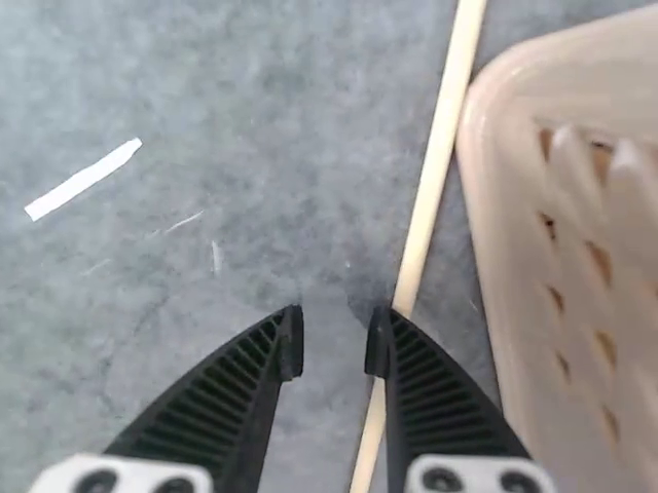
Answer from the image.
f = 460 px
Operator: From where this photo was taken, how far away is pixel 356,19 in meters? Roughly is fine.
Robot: 0.10
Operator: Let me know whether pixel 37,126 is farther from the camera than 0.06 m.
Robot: yes
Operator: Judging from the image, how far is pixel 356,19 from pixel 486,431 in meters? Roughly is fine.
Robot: 0.09
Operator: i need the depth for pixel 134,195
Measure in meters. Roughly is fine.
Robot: 0.11
